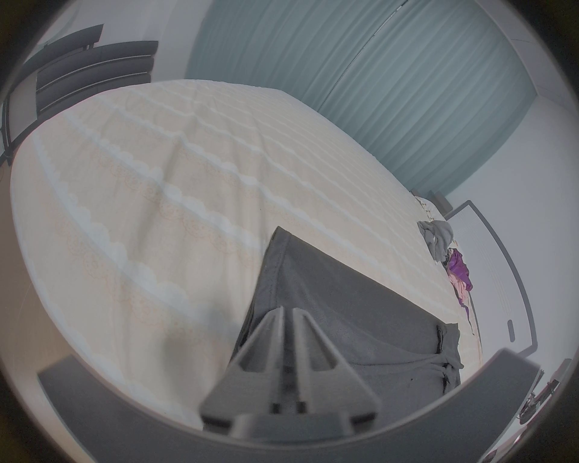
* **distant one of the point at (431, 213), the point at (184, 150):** the point at (431, 213)
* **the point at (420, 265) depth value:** 0.361m
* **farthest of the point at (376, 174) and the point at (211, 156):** the point at (376, 174)
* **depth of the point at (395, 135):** 1.157m
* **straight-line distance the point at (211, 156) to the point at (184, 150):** 0.036m
